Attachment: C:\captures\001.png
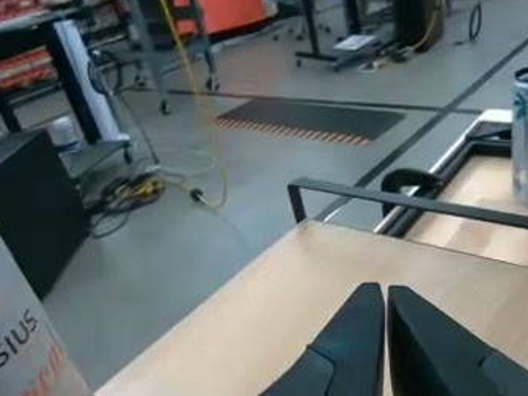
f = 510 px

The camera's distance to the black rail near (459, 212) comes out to 0.3 m.
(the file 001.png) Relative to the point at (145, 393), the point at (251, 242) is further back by 2.0 m.
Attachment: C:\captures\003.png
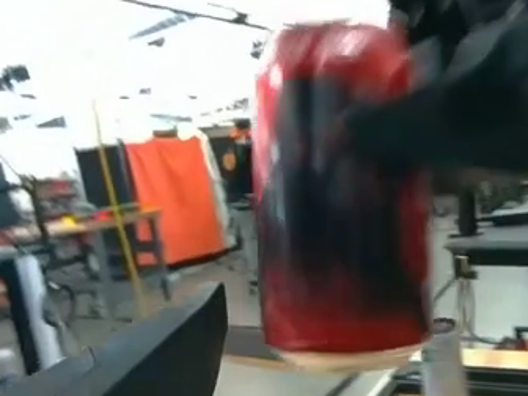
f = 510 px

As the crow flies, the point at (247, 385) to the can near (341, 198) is 2.9 m.
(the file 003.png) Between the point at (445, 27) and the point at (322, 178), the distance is 0.1 m.
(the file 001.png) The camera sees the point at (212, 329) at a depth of 0.3 m.
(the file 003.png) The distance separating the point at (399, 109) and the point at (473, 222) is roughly 1.1 m.
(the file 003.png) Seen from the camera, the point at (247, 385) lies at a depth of 2.9 m.
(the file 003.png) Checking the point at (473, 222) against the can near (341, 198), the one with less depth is the can near (341, 198).
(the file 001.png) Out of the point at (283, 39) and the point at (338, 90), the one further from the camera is the point at (283, 39).
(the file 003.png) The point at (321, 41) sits 0.2 m from the camera.
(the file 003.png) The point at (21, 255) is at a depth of 3.3 m.
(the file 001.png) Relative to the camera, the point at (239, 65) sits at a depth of 5.1 m.
